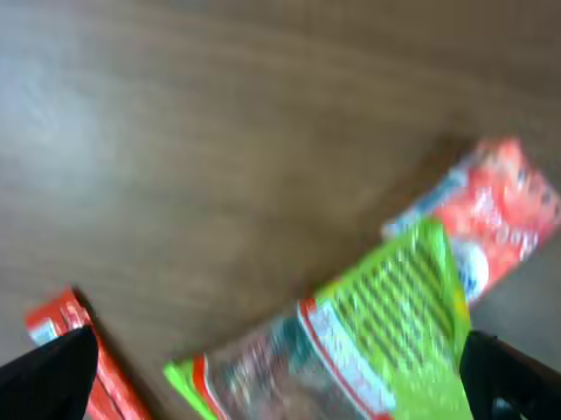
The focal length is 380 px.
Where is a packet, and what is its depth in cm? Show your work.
Location: (497, 204)
Edges: (444, 179), (517, 265)
Span in pixels = √((517 - 444)² + (265 - 179)²) = 113 px
True span ≈ 5.2 cm
Depth = focal length × true span / span in pixels = 380 × 5.2 / 113 = 17.5 cm
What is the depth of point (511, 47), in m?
0.20
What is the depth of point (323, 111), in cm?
20.1
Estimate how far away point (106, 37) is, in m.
0.20
